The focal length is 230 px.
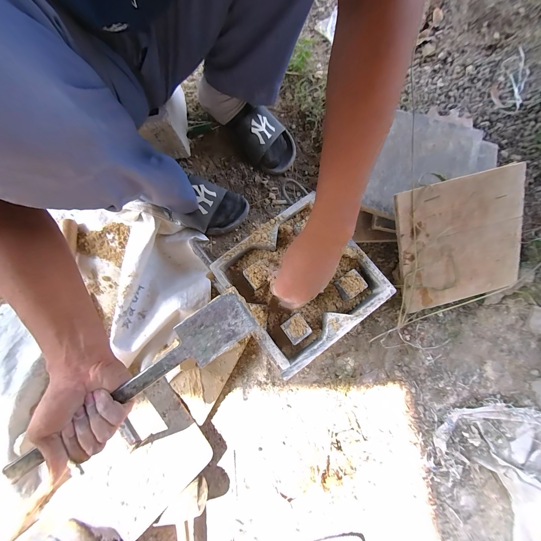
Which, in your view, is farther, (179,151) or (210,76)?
(179,151)

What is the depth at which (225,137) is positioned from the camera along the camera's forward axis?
58.2 cm

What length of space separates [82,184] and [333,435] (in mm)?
564

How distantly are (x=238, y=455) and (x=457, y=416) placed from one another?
17.53 inches

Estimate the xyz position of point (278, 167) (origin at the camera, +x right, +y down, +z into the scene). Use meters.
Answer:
(0.019, -0.252, 0.572)

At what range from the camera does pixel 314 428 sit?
47.3cm

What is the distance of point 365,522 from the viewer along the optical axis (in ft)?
1.452

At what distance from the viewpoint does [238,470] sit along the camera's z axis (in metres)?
0.461

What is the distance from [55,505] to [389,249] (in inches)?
33.34

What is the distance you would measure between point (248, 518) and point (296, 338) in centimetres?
37.6

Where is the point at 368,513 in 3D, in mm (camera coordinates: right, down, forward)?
(188, 465, 445)

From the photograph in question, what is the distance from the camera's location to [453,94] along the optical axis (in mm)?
585

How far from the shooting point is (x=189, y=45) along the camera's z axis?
0.374 meters

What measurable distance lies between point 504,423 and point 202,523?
2.042 feet

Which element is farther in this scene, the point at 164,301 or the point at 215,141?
the point at 215,141

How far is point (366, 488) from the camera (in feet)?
1.464

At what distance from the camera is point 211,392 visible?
0.465 metres

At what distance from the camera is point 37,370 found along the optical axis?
48.1 centimetres

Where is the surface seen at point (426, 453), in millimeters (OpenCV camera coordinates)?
(308, 360, 459)

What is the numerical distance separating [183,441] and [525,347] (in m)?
0.725
